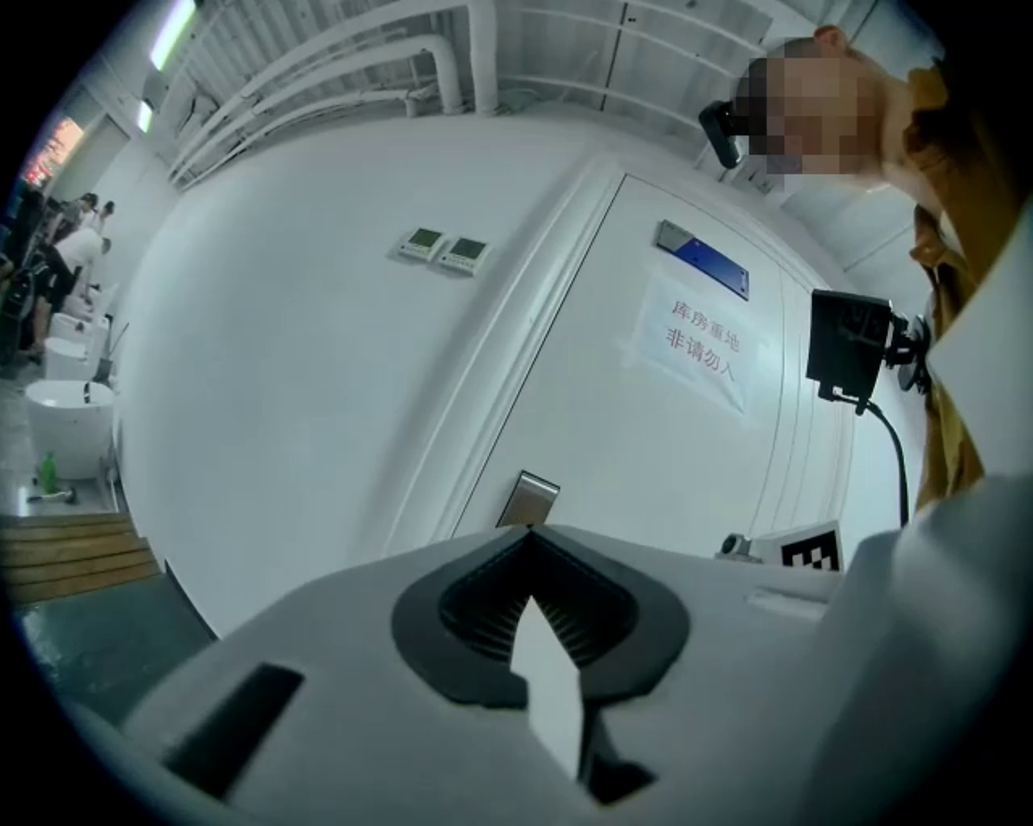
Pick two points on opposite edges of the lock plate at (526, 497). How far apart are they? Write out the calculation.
Actual size ≈ 7.4 cm
Opposite edges: (508, 497), (548, 515)
Size in pixels = √((548 − 508)² + (515 − 497)²) = 44 px
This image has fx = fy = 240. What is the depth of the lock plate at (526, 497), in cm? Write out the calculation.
Depth = focal length × actual size ÷ size in pixels = 240 × 7.4 ÷ 44 = 40.4 cm
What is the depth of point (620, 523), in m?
0.389
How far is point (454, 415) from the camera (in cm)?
39.6
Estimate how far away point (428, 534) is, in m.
0.374
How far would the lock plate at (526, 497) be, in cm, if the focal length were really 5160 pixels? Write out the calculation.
Depth = focal length × actual size ÷ size in pixels = 5160 × 7.4 ÷ 44 = 867.8 cm
